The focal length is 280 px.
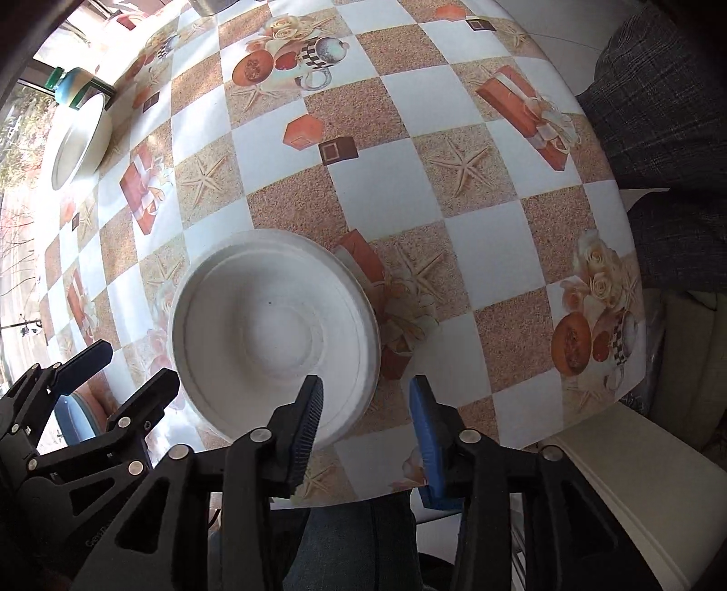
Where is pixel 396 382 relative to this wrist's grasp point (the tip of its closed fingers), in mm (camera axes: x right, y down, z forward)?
(21, 15, 58)

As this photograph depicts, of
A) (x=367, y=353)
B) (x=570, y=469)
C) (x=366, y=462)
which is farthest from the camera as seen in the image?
(x=366, y=462)

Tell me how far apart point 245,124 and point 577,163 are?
0.906ft

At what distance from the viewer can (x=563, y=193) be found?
16.4cm

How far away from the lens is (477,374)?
18.6cm

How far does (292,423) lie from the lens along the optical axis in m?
0.083

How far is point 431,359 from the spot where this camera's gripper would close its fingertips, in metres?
0.073

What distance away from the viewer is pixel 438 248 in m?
0.178

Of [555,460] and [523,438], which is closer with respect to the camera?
[555,460]

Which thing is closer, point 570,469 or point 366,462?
point 570,469

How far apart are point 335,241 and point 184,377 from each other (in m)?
0.132

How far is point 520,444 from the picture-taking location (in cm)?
18.8

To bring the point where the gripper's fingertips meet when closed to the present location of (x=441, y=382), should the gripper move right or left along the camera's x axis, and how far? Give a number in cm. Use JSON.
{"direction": "right", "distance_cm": 5.4}

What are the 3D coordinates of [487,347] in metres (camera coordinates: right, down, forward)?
(0.088, 0.029, 0.183)

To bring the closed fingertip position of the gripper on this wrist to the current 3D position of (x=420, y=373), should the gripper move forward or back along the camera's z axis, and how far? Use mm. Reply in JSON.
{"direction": "forward", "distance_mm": 57}

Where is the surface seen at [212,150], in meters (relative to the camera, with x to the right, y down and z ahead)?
(-0.123, -0.128, 0.177)

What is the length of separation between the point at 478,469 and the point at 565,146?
246 millimetres

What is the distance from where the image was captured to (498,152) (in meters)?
0.165

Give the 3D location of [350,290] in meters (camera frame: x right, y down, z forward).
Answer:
(-0.007, -0.008, 0.135)

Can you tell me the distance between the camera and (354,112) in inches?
6.63

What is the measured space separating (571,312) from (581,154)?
13.9 centimetres

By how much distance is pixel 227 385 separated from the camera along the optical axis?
164 mm

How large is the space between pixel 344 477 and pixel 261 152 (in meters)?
0.264

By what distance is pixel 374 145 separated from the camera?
0.171 meters

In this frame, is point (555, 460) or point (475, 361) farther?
point (475, 361)

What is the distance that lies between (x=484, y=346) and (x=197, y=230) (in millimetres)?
233

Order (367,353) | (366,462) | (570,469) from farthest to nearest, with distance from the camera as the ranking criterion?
(366,462), (367,353), (570,469)
